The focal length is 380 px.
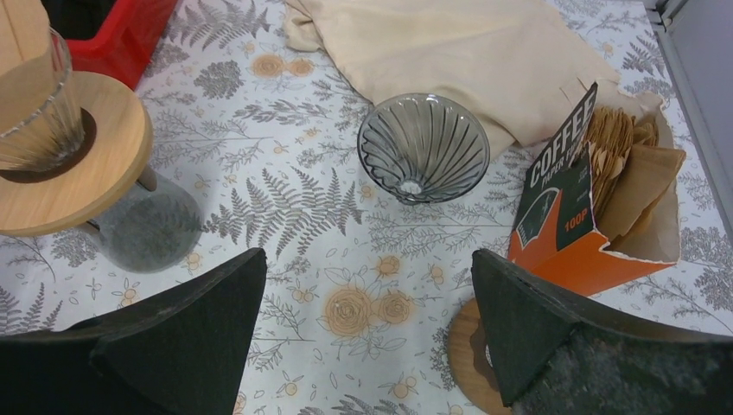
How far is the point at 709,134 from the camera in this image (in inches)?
17.37

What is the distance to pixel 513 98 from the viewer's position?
38.0cm

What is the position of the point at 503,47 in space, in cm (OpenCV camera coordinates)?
(14.6, -18.0, 40.7)

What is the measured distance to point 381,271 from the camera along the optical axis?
347 millimetres

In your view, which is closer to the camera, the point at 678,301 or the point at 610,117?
the point at 610,117

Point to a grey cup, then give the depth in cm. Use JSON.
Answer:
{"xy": [148, 228], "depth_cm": 31.0}

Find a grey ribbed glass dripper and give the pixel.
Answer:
(423,147)

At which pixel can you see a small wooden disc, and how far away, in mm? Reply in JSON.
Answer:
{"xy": [468, 354], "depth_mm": 292}

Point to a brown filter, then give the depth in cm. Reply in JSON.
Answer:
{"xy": [30, 96], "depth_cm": 17.3}

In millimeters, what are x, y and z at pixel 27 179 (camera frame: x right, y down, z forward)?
(-202, -19, 218)

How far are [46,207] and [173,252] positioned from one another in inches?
5.12

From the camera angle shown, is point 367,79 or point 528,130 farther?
point 367,79

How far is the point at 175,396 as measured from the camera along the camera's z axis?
0.271 ft

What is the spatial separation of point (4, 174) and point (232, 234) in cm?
16.9

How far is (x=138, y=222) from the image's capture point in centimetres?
30.0

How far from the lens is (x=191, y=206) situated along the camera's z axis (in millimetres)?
356

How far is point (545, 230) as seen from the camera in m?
0.285

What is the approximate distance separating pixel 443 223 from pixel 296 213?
0.146 meters

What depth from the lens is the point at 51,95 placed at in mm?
183

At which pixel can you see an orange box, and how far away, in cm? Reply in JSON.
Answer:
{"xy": [563, 225], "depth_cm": 25.9}

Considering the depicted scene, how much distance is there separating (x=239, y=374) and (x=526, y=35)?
451mm

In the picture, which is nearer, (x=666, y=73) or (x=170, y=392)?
(x=170, y=392)
